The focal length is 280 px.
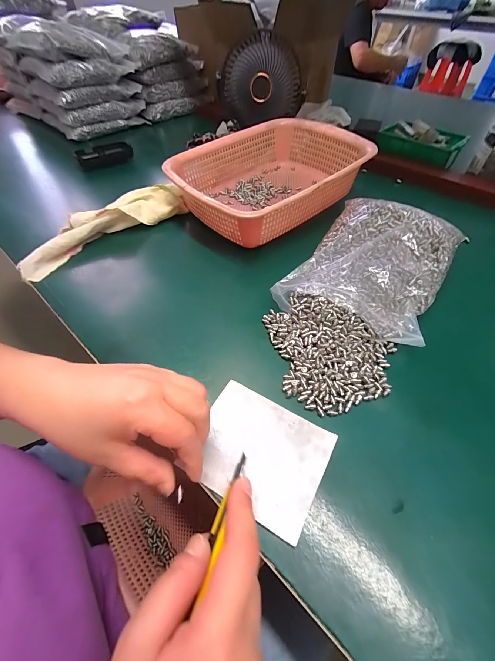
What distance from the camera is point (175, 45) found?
0.714 meters

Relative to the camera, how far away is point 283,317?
1.066ft

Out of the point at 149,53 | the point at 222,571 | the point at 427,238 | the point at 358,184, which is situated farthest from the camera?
the point at 149,53

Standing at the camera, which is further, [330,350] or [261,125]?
[261,125]

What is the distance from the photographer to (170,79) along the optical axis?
74.1 centimetres

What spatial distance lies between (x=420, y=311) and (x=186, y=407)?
11.15 inches

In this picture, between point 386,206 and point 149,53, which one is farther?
point 149,53

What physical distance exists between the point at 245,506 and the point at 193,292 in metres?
0.490

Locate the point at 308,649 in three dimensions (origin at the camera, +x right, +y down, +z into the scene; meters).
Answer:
(0.062, 0.322, 0.275)

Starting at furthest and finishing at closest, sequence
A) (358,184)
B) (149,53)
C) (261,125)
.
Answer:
1. (149,53)
2. (358,184)
3. (261,125)

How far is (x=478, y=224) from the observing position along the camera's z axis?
1.672 feet

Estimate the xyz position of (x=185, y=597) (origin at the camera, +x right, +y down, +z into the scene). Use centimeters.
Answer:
(-3.3, 14.0, 14.3)

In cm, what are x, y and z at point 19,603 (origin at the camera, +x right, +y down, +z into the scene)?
(-13.4, 16.0, 15.9)

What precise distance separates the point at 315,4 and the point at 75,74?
0.534 m

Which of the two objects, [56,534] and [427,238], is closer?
[56,534]

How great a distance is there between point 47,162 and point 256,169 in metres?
0.713

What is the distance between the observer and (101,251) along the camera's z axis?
1.408 feet

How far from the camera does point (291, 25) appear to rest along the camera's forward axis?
2.010ft

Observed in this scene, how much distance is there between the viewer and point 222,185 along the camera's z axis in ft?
1.695

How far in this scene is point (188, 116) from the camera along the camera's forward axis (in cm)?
80.8

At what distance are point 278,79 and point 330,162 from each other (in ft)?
0.657

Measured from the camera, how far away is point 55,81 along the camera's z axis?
0.603m

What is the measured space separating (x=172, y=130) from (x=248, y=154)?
42.6cm
